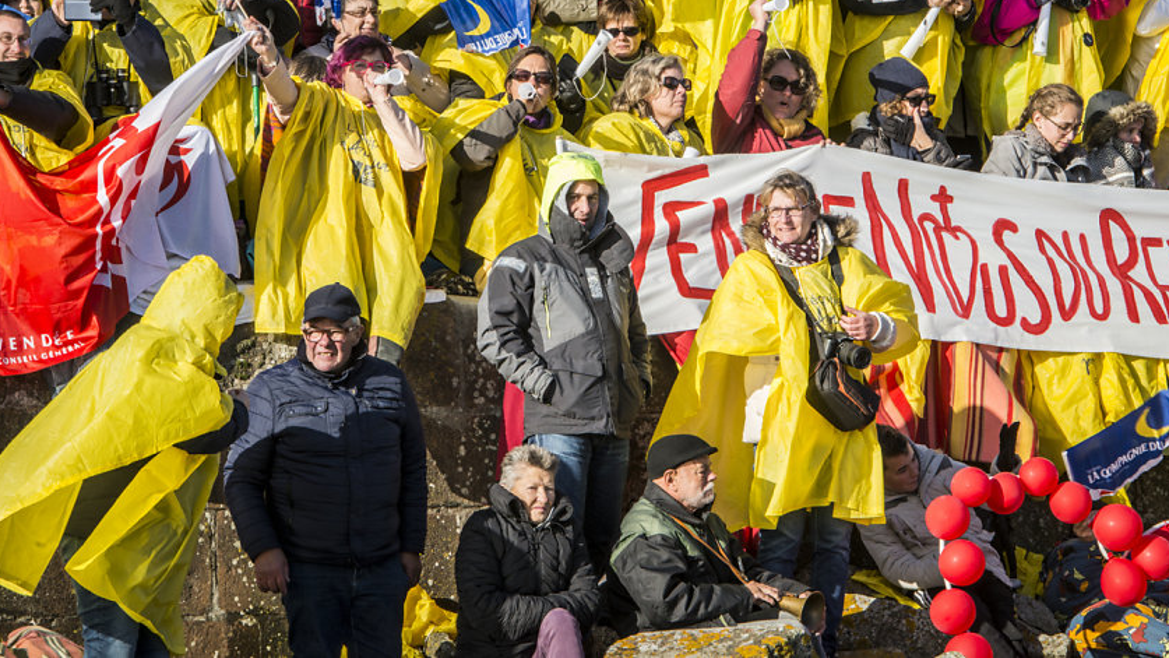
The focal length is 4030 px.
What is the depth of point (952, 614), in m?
14.289
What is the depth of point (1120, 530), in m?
14.625
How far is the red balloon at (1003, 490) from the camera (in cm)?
1485.9
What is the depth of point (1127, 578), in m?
14.555
